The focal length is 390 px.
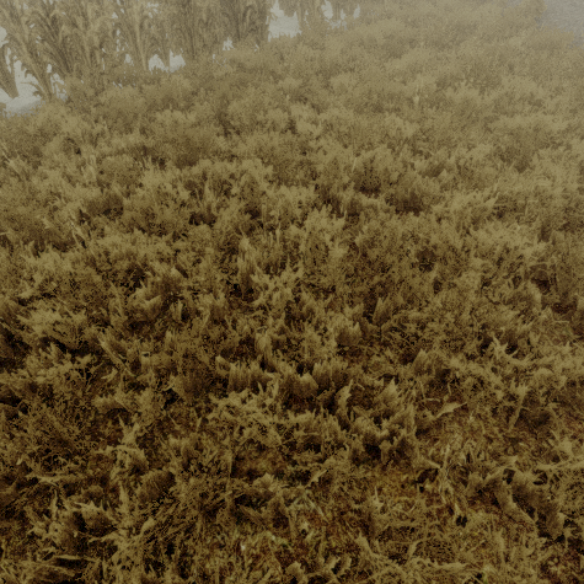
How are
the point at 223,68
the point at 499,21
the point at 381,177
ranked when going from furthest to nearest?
the point at 499,21
the point at 223,68
the point at 381,177

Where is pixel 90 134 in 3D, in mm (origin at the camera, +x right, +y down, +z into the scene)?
(-3277, -2557, 5932)

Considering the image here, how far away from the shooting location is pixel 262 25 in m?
8.70

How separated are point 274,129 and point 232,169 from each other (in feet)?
5.48

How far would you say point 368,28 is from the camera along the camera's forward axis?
26.4 feet

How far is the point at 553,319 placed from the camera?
3556 millimetres

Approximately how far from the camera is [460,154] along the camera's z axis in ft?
16.5

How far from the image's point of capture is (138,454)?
2676 millimetres

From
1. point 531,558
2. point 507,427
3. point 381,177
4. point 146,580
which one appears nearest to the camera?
point 146,580

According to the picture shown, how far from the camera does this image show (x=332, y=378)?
3.18m

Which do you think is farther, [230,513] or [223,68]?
[223,68]

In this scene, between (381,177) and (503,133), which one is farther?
(503,133)

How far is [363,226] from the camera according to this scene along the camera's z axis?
388 cm

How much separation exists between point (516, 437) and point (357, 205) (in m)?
2.78

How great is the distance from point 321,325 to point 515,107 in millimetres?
5026

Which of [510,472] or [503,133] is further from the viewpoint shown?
[503,133]

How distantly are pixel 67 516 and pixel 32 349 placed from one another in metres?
1.37

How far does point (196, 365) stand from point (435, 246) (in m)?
2.65

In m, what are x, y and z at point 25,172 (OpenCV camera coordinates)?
(-3.83, -1.71, 5.22)

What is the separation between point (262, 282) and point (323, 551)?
76.8 inches

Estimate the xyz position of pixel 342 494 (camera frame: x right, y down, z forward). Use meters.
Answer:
(0.30, 1.26, 2.62)

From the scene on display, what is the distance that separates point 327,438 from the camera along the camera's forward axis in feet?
8.67

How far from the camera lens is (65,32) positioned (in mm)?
6155
